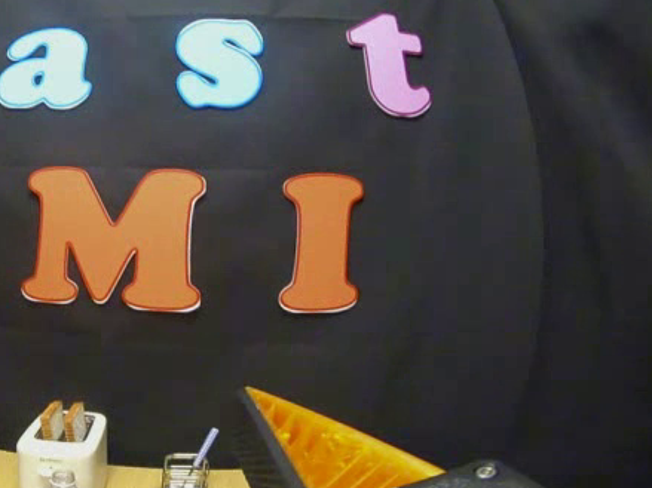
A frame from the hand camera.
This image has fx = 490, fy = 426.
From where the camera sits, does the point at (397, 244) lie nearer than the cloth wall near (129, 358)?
nope
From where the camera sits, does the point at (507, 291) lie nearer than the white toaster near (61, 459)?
nope
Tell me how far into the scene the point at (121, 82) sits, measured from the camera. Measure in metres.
Estimated at 0.901 metres.
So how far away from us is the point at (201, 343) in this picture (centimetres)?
Its depth is about 87.7 centimetres.
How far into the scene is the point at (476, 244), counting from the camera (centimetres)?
I'd estimate 103.7 centimetres.
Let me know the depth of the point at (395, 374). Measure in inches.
The camera is 38.1 inches from the point at (395, 374).
